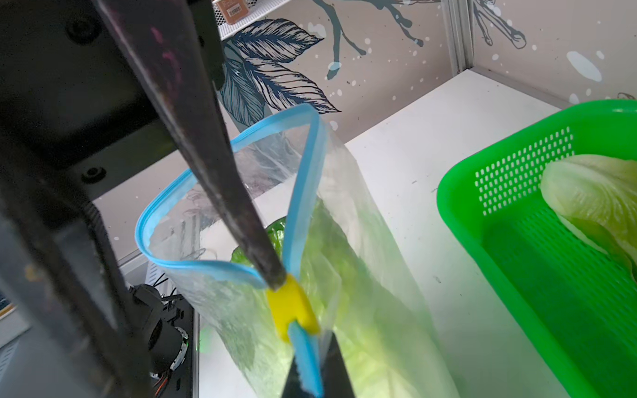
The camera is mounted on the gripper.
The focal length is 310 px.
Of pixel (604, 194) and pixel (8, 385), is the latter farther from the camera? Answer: yes
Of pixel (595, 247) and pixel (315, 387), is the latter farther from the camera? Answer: no
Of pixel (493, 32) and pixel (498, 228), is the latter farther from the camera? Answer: no
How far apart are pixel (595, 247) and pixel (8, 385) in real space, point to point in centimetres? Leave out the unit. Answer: 102.8
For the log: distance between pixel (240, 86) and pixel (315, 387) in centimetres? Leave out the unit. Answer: 64.5
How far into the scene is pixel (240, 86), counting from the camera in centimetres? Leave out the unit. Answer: 64.1
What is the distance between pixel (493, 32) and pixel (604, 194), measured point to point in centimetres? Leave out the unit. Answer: 44.9
